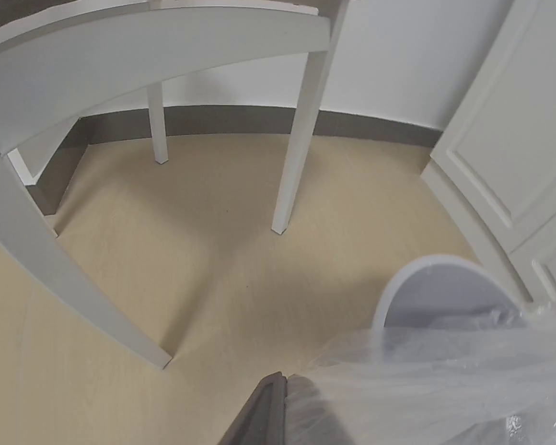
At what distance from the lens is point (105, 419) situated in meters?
0.243

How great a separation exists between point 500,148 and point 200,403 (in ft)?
2.743

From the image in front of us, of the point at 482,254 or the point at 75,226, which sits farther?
the point at 482,254

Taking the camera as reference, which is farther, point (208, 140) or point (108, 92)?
point (208, 140)

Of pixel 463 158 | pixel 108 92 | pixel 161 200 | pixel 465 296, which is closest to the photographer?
pixel 108 92

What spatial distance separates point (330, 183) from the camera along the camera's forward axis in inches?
26.08

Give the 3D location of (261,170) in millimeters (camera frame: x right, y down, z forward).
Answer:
(-44, -137, 653)

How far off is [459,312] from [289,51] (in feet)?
1.128

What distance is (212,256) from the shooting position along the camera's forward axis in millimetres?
458

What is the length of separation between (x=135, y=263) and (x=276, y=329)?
0.938 ft

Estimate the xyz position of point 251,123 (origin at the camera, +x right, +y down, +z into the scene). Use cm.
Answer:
(-8.3, -30.9, 74.9)

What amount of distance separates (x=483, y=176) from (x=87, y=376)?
954 mm

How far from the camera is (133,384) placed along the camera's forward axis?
0.287m

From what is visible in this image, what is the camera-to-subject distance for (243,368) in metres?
0.333

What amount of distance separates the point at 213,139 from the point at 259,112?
0.525ft

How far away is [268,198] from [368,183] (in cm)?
31.4

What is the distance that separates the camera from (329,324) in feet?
1.312

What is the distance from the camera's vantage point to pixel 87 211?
1.580 feet

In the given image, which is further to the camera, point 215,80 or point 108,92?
point 215,80

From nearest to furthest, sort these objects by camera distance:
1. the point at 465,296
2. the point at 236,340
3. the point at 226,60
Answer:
the point at 226,60, the point at 465,296, the point at 236,340

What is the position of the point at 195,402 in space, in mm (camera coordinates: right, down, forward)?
(-121, 253, 288)

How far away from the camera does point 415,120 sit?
848mm

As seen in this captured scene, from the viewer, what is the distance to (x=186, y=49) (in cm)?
11.3
